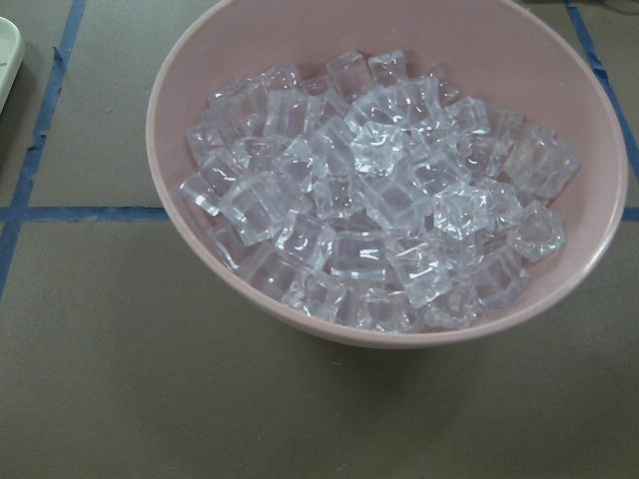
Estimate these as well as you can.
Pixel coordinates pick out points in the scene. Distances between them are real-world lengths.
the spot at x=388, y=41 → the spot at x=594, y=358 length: 0.210 m
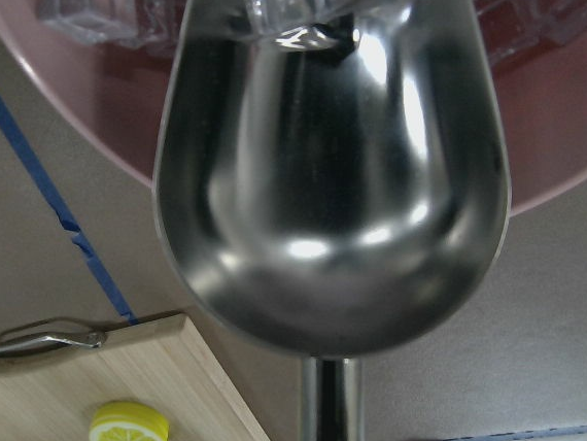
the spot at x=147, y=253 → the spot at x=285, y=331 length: 0.191 m
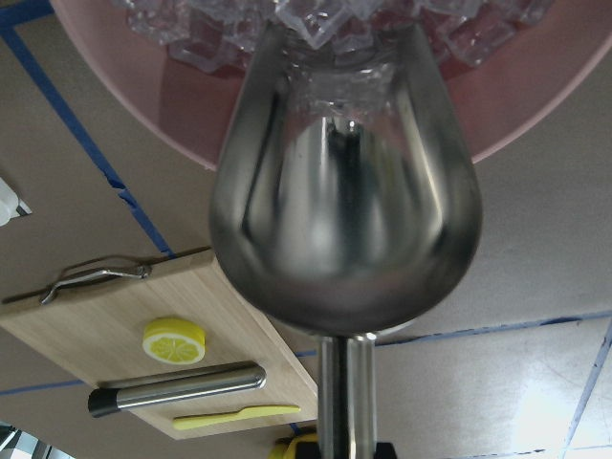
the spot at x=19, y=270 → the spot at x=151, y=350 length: 0.140 m
